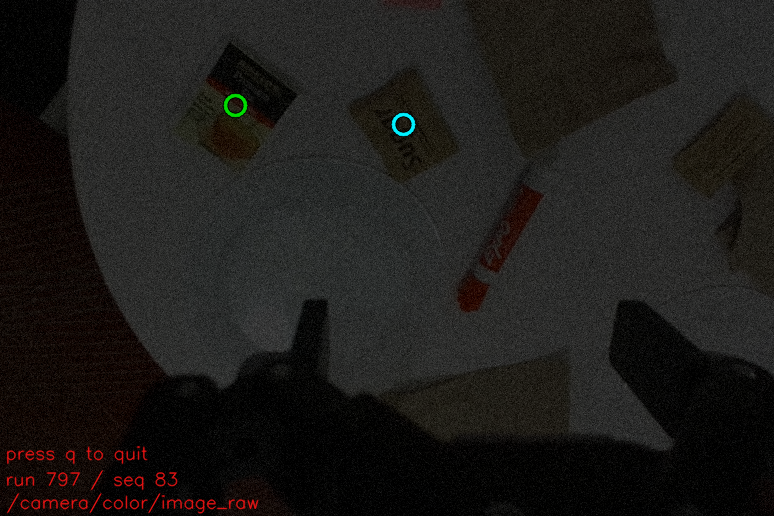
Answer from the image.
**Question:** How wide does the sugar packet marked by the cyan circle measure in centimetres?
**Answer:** roughly 4.7 centimeters

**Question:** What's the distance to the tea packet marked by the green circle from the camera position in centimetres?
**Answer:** 30.9 centimeters from the camera.

